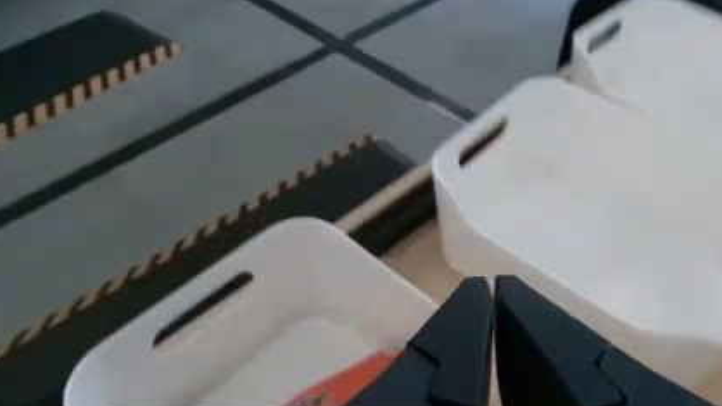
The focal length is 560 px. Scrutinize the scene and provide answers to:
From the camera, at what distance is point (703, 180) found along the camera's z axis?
0.34 metres

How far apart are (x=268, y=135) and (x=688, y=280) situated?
1.54m

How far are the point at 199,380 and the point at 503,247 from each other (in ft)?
0.59

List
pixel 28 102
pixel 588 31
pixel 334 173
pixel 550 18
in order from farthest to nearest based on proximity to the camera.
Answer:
pixel 550 18, pixel 28 102, pixel 334 173, pixel 588 31

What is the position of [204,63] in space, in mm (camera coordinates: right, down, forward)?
(-556, -506, 2112)

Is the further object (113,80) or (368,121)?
(113,80)

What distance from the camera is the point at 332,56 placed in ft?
6.91

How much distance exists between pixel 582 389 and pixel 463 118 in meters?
1.79

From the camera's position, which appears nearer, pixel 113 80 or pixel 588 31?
pixel 588 31

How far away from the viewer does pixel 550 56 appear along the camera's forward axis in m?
2.04

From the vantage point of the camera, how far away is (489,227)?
0.39 metres

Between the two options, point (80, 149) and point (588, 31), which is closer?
point (588, 31)

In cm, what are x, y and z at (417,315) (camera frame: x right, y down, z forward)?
(2.8, 5.5, 27.3)

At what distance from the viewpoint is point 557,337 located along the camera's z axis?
0.244 ft

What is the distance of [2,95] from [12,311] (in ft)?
3.10

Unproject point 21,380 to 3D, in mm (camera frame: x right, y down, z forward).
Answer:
(-673, 357, 1210)

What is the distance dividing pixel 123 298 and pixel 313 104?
846mm

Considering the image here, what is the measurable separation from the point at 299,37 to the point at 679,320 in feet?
6.76

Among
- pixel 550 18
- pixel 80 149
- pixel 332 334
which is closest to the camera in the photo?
pixel 332 334

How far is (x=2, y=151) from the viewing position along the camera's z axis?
1.83m

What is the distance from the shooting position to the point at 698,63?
0.46 meters

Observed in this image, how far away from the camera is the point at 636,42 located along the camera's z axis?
19.03 inches

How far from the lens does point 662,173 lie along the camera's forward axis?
0.36m
